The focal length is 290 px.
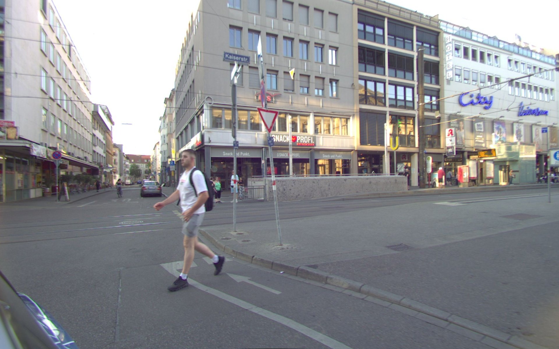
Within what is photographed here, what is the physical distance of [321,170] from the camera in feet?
113

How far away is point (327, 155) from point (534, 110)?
3780 cm

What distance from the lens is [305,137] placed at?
26.9 metres

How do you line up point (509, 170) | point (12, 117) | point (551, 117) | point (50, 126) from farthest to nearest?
point (551, 117), point (509, 170), point (50, 126), point (12, 117)

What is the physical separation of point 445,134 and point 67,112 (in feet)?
141

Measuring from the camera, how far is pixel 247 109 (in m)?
5.95

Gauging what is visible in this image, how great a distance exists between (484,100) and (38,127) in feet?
162

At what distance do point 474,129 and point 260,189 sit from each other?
31.7 m

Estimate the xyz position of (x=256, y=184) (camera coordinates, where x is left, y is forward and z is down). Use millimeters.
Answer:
(1305, 20709, 756)

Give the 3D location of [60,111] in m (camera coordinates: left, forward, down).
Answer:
(21.42, 28.94, -6.01)

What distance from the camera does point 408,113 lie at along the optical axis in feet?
108

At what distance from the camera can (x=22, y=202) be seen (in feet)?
65.7

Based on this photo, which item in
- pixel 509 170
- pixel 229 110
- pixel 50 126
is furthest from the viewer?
pixel 509 170

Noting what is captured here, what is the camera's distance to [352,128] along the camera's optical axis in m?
29.6

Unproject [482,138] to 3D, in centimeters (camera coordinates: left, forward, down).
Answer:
(-2718, 3805, -444)

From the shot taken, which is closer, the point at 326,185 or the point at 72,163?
the point at 326,185

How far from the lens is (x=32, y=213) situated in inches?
570

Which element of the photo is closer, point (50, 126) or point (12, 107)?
point (12, 107)

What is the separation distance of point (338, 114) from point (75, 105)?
3161 cm

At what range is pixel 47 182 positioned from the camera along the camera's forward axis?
25731 millimetres

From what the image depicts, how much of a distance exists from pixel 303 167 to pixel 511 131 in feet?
104

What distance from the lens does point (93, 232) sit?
28.2ft

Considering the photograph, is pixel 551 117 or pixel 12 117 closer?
pixel 12 117
